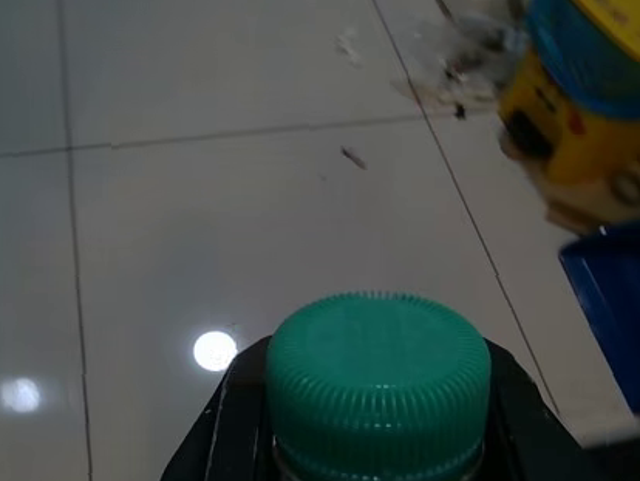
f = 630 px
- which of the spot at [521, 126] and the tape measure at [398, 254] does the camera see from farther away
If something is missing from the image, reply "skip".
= skip
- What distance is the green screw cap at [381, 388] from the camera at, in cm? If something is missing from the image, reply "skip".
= 6.3
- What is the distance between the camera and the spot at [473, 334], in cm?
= 7.3
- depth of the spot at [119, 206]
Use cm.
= 79.9
